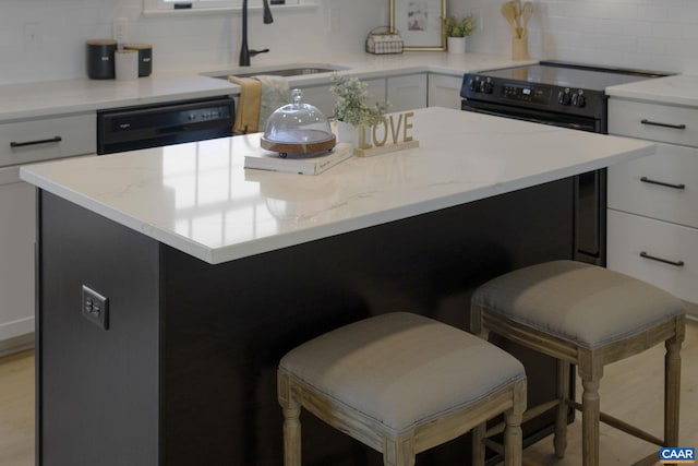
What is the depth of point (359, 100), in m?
2.975
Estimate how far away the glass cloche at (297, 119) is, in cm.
288.9
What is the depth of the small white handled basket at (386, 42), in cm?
580.5
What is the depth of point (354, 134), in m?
3.016
